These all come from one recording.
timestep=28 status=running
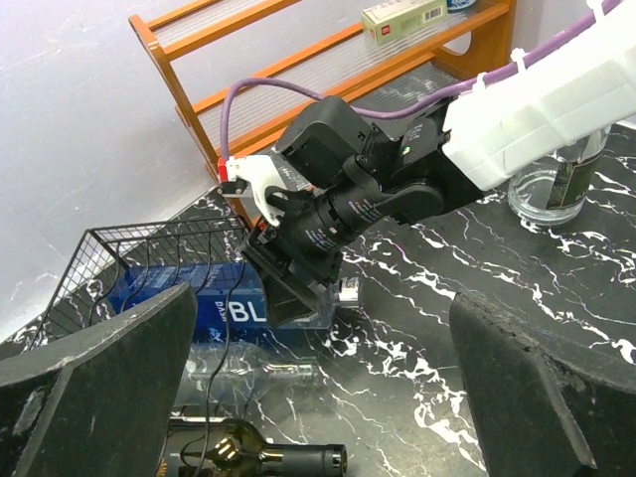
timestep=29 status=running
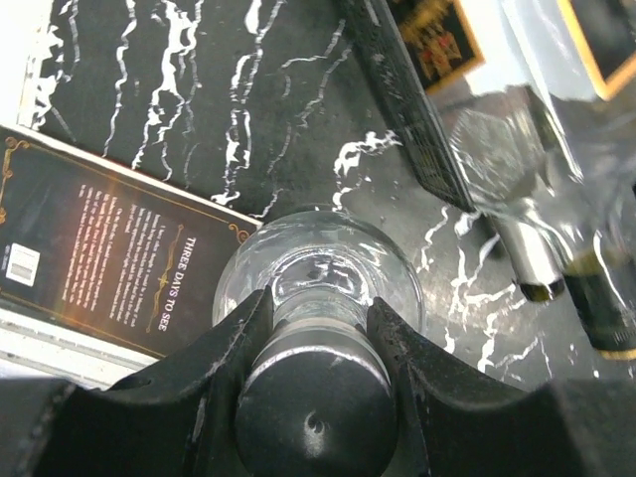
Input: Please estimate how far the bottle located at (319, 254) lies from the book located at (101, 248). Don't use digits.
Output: Twenty-four centimetres.
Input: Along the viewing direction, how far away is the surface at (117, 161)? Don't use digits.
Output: Thirty-five centimetres.
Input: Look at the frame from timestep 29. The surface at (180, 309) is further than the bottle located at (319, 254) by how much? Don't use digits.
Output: Seventeen centimetres.
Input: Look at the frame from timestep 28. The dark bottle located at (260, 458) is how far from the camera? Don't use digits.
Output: Thirty-nine centimetres.
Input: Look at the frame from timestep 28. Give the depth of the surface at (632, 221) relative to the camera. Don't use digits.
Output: Fifty-three centimetres.
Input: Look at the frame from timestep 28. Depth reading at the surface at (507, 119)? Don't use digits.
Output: Twenty-eight centimetres.
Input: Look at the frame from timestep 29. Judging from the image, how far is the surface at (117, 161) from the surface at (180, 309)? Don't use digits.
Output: Thirteen centimetres.
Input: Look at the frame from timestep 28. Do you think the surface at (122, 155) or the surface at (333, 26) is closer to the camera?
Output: The surface at (122, 155).
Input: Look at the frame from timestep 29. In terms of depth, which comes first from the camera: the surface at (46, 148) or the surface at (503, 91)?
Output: The surface at (503, 91).
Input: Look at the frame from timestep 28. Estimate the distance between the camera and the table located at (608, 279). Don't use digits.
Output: Forty-nine centimetres.
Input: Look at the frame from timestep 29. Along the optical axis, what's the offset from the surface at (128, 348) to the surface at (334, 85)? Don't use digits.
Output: Twenty-four centimetres.
